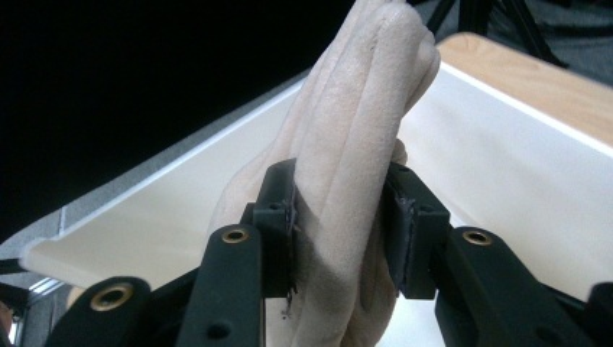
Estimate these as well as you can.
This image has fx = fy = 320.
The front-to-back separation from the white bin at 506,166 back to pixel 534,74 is 16cm.
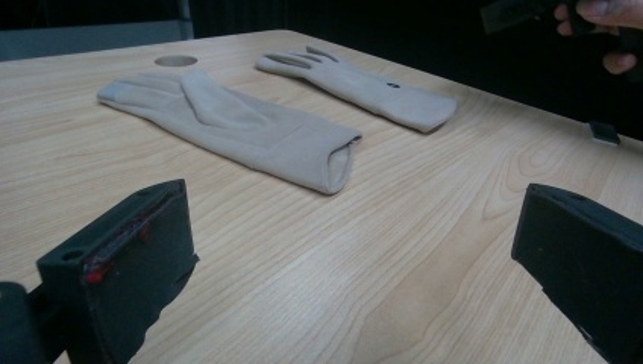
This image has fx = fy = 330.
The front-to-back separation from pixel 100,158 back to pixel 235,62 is 19cm.
